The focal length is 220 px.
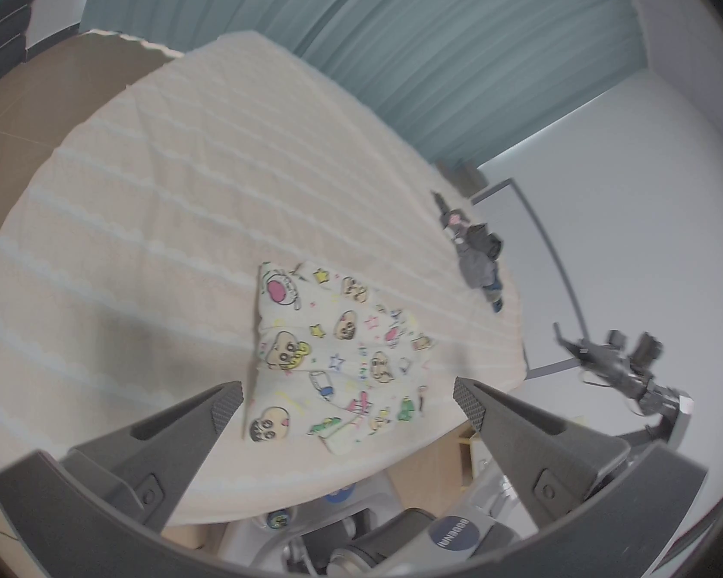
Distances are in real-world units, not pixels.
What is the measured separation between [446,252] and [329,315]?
0.694 metres

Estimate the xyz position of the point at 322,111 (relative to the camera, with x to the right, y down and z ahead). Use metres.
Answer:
(-0.124, -0.588, 0.603)

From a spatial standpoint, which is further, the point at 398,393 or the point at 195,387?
the point at 398,393

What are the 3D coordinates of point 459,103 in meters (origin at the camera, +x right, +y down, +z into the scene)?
(0.722, -1.302, 1.212)

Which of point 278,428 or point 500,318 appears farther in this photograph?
point 500,318

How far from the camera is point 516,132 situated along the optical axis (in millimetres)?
1431

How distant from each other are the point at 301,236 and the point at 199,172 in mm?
192

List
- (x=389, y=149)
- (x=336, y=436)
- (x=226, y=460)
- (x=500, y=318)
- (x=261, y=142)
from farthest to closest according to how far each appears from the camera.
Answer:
(x=500, y=318) > (x=389, y=149) > (x=261, y=142) > (x=336, y=436) > (x=226, y=460)

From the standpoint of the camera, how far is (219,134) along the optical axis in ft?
0.983

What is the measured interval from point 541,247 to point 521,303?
0.421m

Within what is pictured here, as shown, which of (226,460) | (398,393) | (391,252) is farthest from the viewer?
(391,252)

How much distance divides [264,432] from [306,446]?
0.227ft

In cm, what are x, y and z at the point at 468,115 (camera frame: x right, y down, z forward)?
(82.6, -128.0, 130.3)

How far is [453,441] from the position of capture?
46.89 inches

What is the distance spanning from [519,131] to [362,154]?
1799 millimetres

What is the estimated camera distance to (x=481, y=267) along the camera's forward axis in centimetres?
86.7

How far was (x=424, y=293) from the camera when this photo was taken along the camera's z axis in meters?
0.582

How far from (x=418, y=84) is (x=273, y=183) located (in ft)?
4.776

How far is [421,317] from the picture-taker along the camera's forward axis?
53.2 cm

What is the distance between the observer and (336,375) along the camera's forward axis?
25.4cm

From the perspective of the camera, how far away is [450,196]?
131.0cm

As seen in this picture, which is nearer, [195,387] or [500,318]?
[195,387]

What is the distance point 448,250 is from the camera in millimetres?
867
